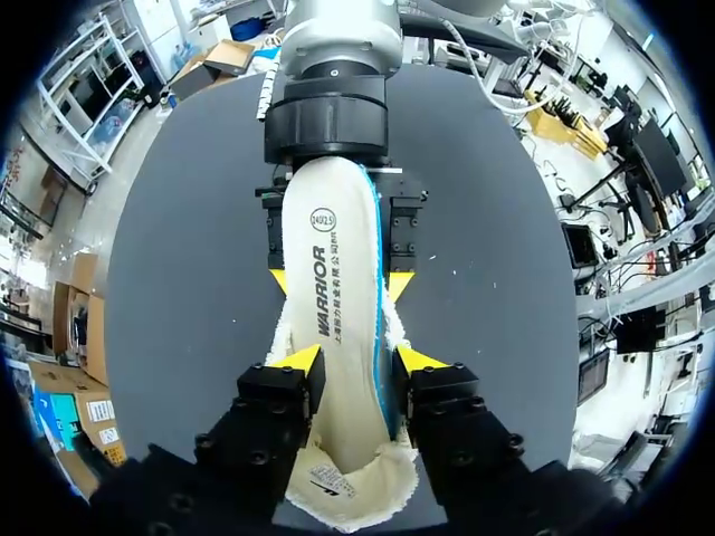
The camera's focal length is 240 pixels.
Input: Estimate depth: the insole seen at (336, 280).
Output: 11.0cm.
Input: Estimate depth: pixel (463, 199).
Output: 24.3cm.
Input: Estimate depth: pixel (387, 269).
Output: 19.1cm.
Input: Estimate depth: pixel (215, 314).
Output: 20.3cm.
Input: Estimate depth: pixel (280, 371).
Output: 7.8cm.
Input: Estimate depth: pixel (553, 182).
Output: 122.0cm.
